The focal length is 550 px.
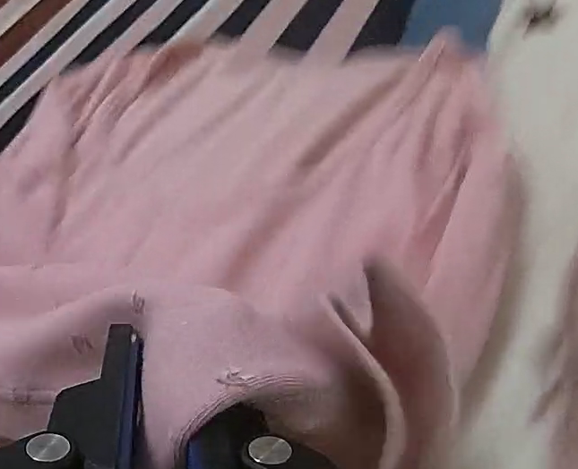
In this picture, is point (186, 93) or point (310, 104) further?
point (186, 93)

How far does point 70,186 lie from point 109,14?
11.21 inches

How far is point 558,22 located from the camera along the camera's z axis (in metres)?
0.328

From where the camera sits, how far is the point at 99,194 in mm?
316

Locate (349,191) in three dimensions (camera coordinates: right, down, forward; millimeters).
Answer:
(31, -21, 274)

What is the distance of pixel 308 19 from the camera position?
0.408 meters

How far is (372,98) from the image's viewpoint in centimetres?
31.7

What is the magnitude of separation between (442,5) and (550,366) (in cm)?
27.6

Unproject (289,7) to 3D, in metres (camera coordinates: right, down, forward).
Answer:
(0.007, -0.183, 0.426)

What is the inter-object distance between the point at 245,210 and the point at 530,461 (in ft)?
0.586

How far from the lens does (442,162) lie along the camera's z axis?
26.7 centimetres

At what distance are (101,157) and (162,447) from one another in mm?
283

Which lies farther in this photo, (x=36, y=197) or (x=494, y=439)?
(x=36, y=197)

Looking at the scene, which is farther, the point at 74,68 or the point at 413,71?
the point at 74,68

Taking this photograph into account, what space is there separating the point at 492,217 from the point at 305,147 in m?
0.113

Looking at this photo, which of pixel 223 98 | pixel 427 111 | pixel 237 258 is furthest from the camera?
pixel 223 98

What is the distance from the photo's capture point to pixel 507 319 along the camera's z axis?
22.0cm

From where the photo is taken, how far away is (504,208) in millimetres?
237

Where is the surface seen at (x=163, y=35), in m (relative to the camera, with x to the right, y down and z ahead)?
(-0.106, -0.177, 0.459)

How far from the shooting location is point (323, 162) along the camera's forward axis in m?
0.293

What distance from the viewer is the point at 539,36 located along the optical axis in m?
0.325

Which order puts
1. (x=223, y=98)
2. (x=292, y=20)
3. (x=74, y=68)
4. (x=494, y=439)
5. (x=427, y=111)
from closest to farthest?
1. (x=494, y=439)
2. (x=427, y=111)
3. (x=223, y=98)
4. (x=292, y=20)
5. (x=74, y=68)

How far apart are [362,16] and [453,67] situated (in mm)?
106
